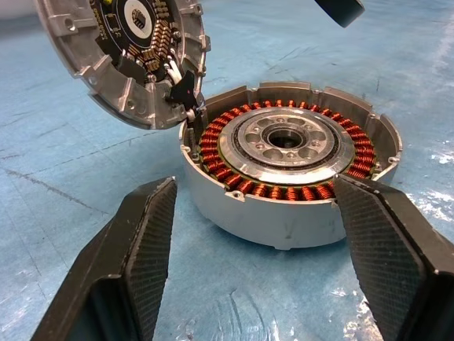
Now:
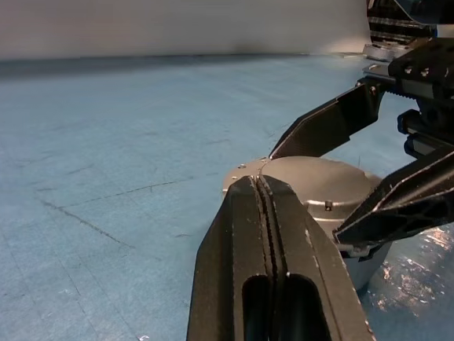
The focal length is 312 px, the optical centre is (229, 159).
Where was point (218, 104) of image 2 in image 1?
[212, 39]
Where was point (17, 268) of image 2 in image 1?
out of view
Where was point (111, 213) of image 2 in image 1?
[84, 175]
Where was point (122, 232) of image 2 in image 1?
[94, 196]
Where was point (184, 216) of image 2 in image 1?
[168, 170]
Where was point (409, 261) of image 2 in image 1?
[444, 198]
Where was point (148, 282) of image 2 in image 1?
hidden
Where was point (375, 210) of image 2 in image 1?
moved
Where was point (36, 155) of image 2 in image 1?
[5, 119]
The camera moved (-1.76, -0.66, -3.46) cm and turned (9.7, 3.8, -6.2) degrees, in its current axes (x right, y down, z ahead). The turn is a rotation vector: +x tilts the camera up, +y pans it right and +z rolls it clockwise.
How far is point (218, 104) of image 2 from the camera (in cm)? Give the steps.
Match in image 1: (212, 39)
Lens distortion: small
Corrected for the turn = (212, 39) rotated by (-9.7, -3.8, 6.2) degrees = (202, 94)
Disparity in x = 202 - 218 = -16 px
Pixels from centre = 202 - 229 = -27 px
Depth = (focal length * move right - pixels from centre * move ahead) / disparity = (312 * (-1.76) - (-27) * (-3.46)) / (-16) = (-549.12 - 93.42) / (-16) = -642.54 / (-16) = 40.2 cm
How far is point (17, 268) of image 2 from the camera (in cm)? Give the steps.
Match in image 1: out of view, so can't triangulate
Depth by eye ~ 14.8 cm
